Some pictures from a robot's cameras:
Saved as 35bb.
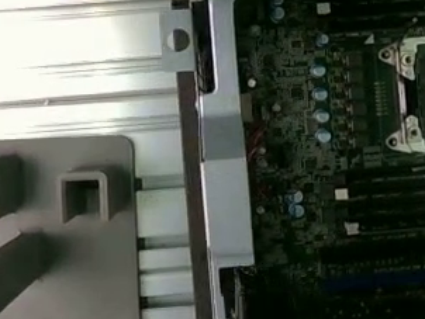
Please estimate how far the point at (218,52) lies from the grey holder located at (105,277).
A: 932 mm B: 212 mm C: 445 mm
B
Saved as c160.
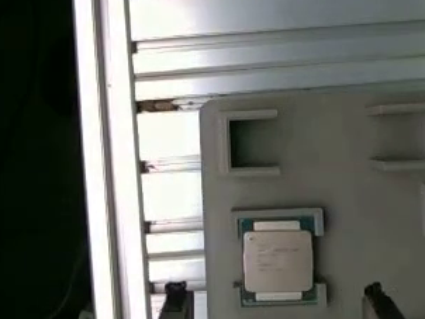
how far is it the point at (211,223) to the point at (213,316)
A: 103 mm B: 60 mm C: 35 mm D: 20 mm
B
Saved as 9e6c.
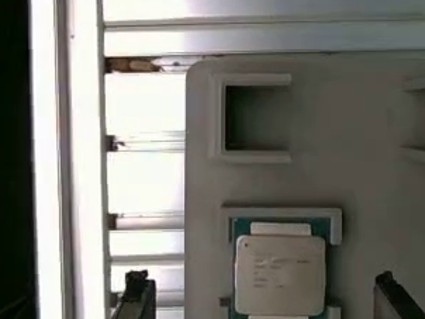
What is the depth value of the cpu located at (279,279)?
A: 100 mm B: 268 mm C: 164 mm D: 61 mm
B
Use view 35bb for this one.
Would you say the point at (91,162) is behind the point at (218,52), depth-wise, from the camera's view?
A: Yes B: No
A
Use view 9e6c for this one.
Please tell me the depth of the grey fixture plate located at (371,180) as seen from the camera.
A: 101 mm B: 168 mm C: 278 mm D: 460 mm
C
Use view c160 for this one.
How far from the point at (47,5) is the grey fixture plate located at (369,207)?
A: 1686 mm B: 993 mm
B
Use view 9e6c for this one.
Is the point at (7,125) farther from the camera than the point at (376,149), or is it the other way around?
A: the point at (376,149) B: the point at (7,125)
B
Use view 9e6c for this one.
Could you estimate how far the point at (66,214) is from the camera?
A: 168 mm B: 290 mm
B
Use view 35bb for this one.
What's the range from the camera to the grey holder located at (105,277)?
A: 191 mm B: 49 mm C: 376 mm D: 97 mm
C
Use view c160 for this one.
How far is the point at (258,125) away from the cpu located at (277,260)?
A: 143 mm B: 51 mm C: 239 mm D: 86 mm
D
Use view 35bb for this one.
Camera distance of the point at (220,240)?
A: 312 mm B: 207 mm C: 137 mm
B
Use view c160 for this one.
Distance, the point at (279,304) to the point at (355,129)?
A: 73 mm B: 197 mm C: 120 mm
C
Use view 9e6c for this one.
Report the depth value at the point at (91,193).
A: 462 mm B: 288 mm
B
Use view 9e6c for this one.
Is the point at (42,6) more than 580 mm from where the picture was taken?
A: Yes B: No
B
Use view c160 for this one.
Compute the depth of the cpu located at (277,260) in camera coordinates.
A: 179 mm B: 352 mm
B
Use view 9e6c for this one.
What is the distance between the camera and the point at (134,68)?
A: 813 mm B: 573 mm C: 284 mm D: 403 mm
C
